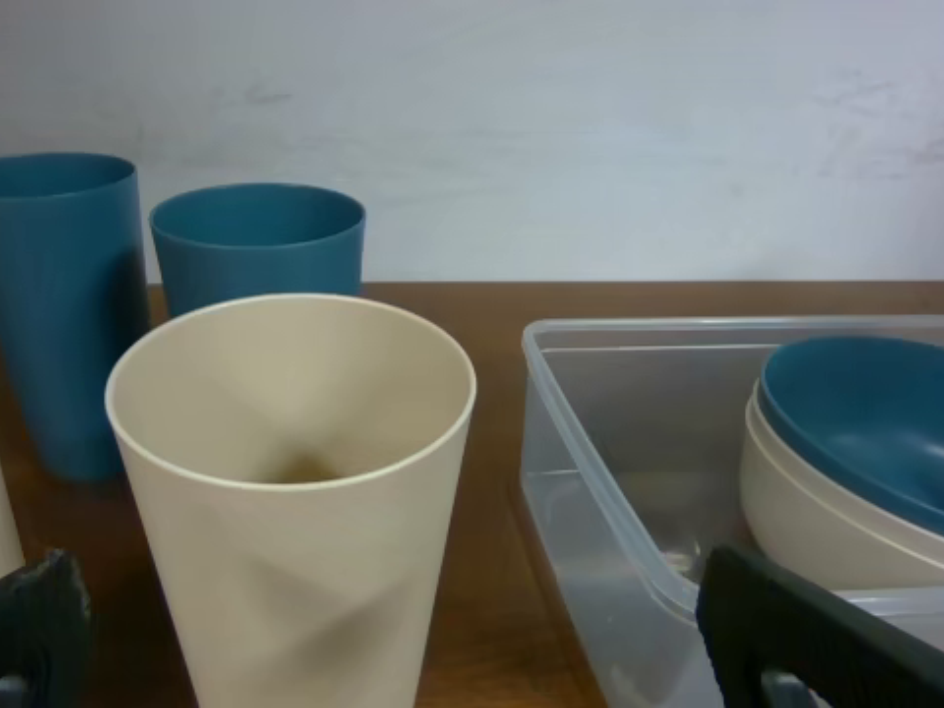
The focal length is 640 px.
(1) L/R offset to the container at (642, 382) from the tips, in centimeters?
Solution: The lateral offset of the container at (642, 382) from the gripper fingertips is 13.5 centimeters to the right.
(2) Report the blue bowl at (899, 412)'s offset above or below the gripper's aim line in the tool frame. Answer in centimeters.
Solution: The up/down offset of the blue bowl at (899, 412) from the tool axis, in the gripper's frame, is 11.5 centimeters down.
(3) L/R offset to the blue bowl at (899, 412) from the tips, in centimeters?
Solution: The lateral offset of the blue bowl at (899, 412) from the gripper fingertips is 28.4 centimeters to the right.
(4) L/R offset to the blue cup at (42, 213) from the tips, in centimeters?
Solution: The lateral offset of the blue cup at (42, 213) from the gripper fingertips is 15.8 centimeters to the left.
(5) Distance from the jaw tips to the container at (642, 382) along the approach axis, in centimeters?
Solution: Along the gripper's pointing direction, the container at (642, 382) lies ahead of the fingertips by 24.5 centimeters.
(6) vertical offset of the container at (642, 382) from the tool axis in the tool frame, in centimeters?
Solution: The gripper's vertical error to the container at (642, 382), expressed in its own frame, is 9.9 centimeters down.
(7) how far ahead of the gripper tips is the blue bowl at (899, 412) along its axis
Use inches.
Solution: The fingertips would draw level with the blue bowl at (899, 412) after a forward move of 9.4 inches.
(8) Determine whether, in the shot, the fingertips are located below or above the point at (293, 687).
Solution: In the shot, the fingertips are above the point at (293, 687).
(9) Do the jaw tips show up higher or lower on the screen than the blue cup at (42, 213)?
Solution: The jaw tips are lower in the shot.
